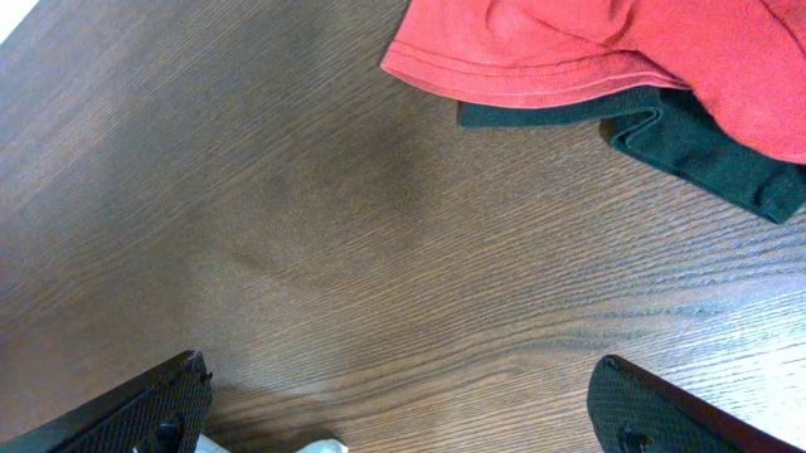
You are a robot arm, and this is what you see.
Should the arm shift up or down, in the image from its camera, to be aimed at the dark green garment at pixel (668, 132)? up
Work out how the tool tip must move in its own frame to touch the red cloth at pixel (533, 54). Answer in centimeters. 6.7 right, then 6.4 up, then 15.2 forward
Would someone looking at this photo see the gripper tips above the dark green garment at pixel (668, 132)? no
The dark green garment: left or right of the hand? right
